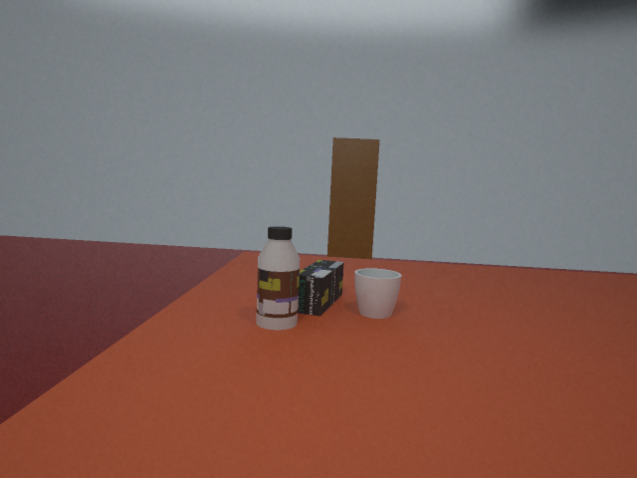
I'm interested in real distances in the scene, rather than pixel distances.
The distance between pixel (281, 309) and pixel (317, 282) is 7.6 cm.
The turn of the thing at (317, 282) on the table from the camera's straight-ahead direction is 17°.
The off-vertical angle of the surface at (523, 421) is 90°.
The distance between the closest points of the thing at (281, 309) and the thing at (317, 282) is 2.2 cm.
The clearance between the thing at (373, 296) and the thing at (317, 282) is 3.4 cm.
